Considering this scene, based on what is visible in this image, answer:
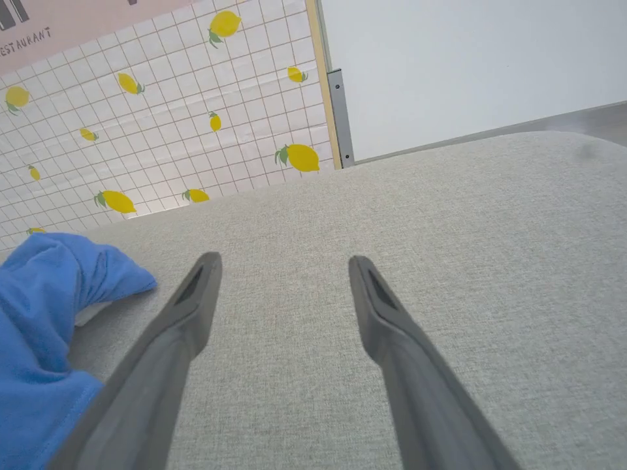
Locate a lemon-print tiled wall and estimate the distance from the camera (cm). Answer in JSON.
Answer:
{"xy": [116, 130], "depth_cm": 81.1}

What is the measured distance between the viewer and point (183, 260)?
29.8 cm

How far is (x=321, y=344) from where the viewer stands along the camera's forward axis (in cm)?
19.9

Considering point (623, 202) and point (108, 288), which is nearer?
point (108, 288)

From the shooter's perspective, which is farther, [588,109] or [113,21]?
[588,109]

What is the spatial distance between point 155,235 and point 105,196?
2.401 ft

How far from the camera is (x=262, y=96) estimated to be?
79.8 centimetres

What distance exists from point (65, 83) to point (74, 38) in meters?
0.113

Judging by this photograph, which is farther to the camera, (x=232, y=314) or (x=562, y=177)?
(x=562, y=177)

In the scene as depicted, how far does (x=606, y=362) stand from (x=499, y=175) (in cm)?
20.6

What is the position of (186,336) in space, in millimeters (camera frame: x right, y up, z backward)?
(-31, -25, -76)

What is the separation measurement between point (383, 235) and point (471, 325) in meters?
0.101

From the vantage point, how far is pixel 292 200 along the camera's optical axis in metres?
0.366

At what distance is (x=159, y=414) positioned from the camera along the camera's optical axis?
0.060 metres

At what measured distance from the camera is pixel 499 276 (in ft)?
0.746

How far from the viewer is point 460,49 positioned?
952 mm

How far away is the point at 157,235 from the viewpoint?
35.5 cm

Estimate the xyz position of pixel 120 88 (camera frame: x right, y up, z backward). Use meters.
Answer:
(-0.487, 0.373, -0.753)
